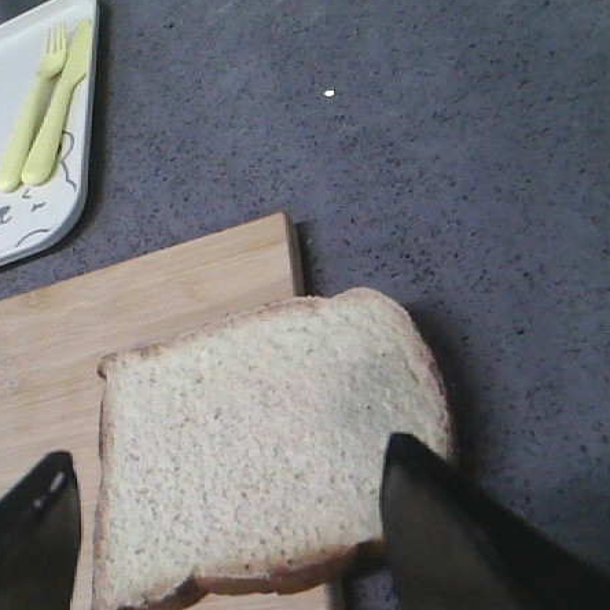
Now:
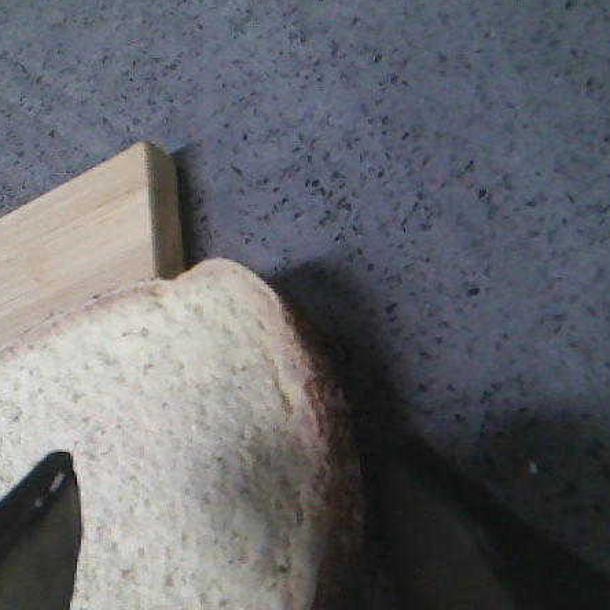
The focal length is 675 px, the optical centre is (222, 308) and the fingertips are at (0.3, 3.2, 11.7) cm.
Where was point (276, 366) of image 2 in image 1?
[407, 354]
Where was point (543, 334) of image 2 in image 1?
[566, 360]
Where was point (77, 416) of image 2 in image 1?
[252, 380]
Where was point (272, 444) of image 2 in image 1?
[406, 399]
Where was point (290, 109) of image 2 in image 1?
[388, 207]
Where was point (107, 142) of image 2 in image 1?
[237, 211]
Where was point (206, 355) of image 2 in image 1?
[355, 345]
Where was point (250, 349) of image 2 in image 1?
[388, 343]
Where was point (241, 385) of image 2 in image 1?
[381, 364]
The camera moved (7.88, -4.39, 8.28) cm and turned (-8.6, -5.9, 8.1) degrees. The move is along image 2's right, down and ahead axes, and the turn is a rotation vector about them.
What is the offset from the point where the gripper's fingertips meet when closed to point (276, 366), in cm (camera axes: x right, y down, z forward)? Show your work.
Same point in image 1: (407, 354)
Lens distortion: small
With the camera's turn undone = (407, 354) rotated by (8.6, 5.9, -8.1) degrees = (483, 220)
Parallax in x = 483 - 276 = 207 px
Pixels from centre = 483 - 222 = 261 px
Depth = (focal length * move right - pixels from centre * move ahead) / parallax = (675 * 7.88 - 261 * 8.28) / 207 = (5319 - 2161.08) / 207 = 3157.92 / 207 = 15.3 cm
Right of the camera = (x - centre x) * depth / focal length = (276 - 222) * 15.3 / 675 = 1.2 cm
Down from the camera = (y - centre y) * depth / focal length = (366 - 308) * 15.3 / 675 = 1.3 cm
From the fingertips = (right, down, depth) - fingertips = (1.2, 1.3, 15.3) - (0.3, 3.2, 11.7) = (0.9, -1.9, 3.6) cm
If I closed now, would that point be between the fingertips? no
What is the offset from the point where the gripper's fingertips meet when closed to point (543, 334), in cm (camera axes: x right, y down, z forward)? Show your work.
Same point in image 1: (566, 360)
Lens distortion: small
With the camera's turn undone = (566, 360) rotated by (8.6, 5.9, -8.1) degrees = (658, 201)
Parallax in y = 201 - 334 = -133 px
Pixels from centre = 201 - 308 = -107 px
Depth = (focal length * move down - pixels from centre * move ahead) / parallax = (675 * (-4.39) - (-107) * 8.28) / (-133) = (-2963.25 - (-885.96)) / (-133) = -2077.29 / (-133) = 15.6 cm
Right of the camera = (x - centre x) * depth / focal length = (543 - 222) * 15.6 / 675 = 7.4 cm
Down from the camera = (y - centre y) * depth / focal length = (334 - 308) * 15.6 / 675 = 0.6 cm
From the fingertips = (right, down, depth) - fingertips = (7.4, 0.6, 15.6) - (0.3, 3.2, 11.7) = (7.1, -2.6, 3.9) cm
If I closed now, would that point be between the fingertips? no
